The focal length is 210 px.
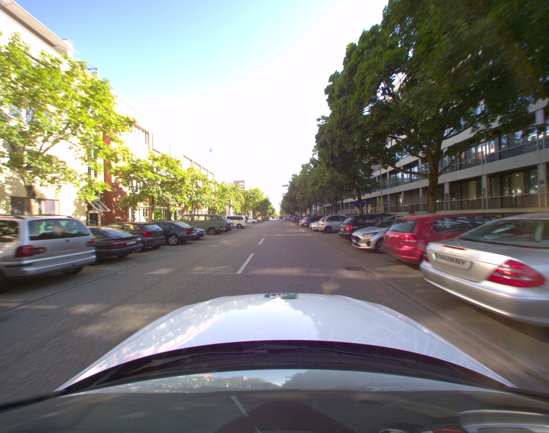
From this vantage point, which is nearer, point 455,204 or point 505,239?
point 505,239

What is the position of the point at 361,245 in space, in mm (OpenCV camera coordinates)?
(3249, 1165, 8029)

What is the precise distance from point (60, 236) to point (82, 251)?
64 centimetres

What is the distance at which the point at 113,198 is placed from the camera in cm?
2177

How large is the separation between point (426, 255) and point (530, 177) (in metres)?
20.4

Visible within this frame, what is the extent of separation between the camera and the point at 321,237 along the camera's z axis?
14020 millimetres

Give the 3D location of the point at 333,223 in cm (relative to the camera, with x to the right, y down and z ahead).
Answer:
(457, 69, 1709)

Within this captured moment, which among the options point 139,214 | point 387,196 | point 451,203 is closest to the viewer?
point 451,203

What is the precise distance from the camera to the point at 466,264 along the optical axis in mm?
2801

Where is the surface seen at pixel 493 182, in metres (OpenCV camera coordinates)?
(19.03, -2.85, 18.17)

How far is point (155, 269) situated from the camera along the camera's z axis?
660 centimetres

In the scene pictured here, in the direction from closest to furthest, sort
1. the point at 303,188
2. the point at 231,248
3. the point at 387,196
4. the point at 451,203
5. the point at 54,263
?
the point at 54,263, the point at 231,248, the point at 451,203, the point at 303,188, the point at 387,196

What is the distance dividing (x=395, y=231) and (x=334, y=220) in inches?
452

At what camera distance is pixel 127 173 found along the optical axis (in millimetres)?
18371

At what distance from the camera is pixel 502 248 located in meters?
2.58

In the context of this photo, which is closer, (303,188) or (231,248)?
(231,248)

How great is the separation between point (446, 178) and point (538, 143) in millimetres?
7592

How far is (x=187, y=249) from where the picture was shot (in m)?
10.8

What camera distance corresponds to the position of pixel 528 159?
561 inches

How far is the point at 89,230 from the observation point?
19.6ft

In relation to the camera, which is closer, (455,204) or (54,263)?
(54,263)

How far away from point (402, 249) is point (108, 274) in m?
8.30

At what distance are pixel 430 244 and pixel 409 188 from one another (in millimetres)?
28573
